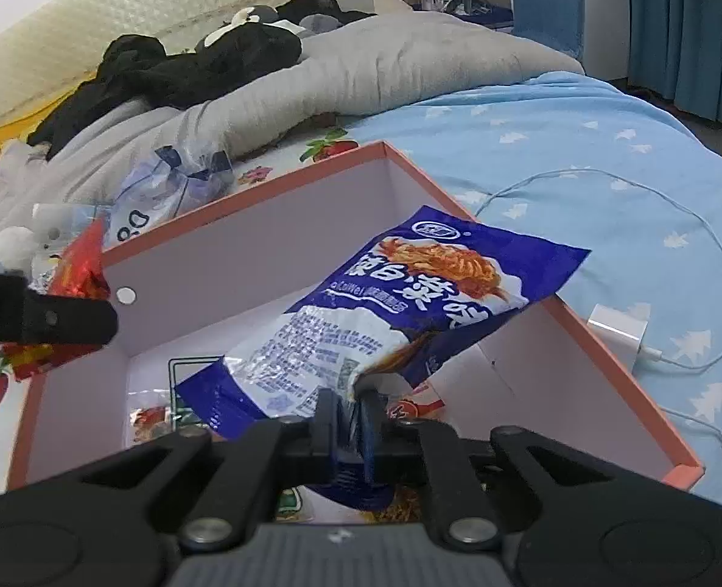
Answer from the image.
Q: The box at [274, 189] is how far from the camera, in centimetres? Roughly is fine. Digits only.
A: 36
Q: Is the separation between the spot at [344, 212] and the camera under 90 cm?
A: yes
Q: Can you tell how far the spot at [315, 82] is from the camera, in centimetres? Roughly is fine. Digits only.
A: 65
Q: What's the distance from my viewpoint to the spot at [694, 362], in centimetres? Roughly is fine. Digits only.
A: 26
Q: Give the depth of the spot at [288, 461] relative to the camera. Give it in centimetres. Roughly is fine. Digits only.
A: 9
